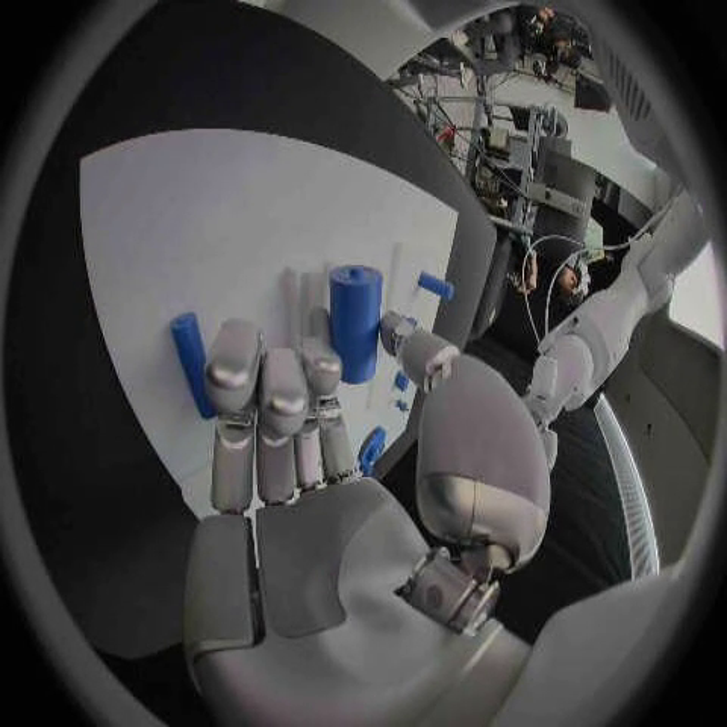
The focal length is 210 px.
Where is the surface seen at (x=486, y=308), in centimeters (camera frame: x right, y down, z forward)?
(88.2, -29.7, 120.8)

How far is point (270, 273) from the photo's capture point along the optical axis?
0.375ft

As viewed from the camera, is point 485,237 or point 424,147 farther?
point 485,237

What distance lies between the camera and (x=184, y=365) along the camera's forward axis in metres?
0.084

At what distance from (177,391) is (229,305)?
54 millimetres

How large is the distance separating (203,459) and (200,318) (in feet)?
0.289

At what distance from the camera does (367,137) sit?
118 millimetres

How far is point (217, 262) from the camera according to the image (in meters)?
0.089

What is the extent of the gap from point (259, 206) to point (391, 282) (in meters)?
0.140

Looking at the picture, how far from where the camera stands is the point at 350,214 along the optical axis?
0.138 m

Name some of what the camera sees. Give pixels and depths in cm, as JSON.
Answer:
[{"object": "blue peg", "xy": [190, 362], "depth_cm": 8.4}]

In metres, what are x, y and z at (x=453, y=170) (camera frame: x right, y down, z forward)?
(0.133, -0.214, 0.215)

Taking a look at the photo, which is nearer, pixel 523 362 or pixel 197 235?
pixel 197 235

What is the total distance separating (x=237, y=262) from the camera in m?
0.097

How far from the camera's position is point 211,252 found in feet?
0.277

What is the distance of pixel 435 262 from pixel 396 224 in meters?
0.112

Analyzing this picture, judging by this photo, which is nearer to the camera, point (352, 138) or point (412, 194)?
point (352, 138)

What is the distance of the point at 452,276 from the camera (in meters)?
0.332
